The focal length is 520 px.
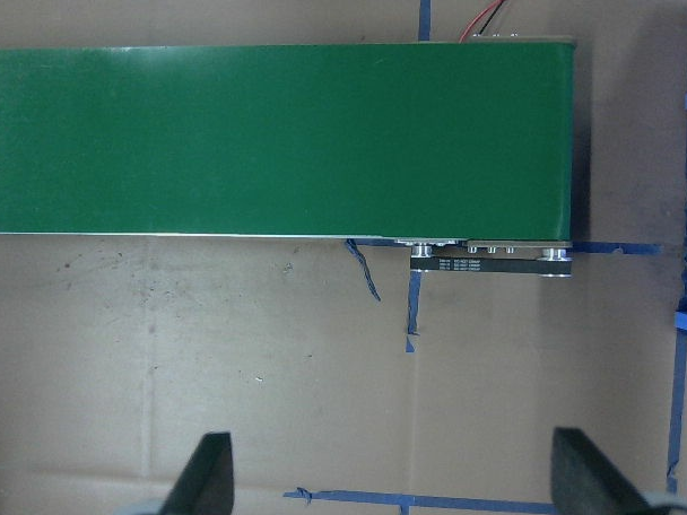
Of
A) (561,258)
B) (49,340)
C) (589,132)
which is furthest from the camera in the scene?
(49,340)

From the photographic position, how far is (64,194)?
0.425 meters

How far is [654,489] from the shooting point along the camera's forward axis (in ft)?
1.554

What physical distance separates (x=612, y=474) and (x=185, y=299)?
433mm

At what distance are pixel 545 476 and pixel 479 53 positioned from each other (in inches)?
14.76

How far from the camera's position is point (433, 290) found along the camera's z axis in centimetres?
47.8

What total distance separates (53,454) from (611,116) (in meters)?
0.610

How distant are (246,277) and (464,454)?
10.28 inches

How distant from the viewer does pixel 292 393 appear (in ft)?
1.623

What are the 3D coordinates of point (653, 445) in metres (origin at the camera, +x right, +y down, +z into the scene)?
(0.281, 0.171, 0.472)

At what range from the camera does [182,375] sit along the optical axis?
19.70 inches

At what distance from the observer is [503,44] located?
1.282ft

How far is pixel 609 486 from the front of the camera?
0.114 metres

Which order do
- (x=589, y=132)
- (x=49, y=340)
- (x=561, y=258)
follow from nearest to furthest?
(x=561, y=258), (x=589, y=132), (x=49, y=340)

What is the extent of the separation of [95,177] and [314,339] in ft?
0.761

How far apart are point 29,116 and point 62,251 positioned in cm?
13.3

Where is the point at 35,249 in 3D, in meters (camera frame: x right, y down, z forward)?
(-0.294, -0.008, 0.504)

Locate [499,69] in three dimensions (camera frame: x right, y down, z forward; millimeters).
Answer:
(118, -142, 392)

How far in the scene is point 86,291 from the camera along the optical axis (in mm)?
502

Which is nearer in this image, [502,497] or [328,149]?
[328,149]

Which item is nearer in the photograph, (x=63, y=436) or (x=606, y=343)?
(x=606, y=343)

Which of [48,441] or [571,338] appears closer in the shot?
[571,338]

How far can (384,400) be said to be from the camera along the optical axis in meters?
0.488
